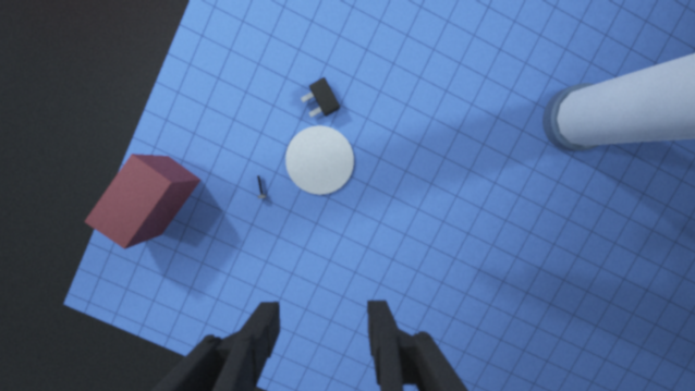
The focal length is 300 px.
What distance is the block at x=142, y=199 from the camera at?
34.4 centimeters

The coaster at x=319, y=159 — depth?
41.5 centimeters

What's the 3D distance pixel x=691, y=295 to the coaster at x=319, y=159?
59.5 centimeters

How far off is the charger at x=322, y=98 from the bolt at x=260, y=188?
14.8 centimeters

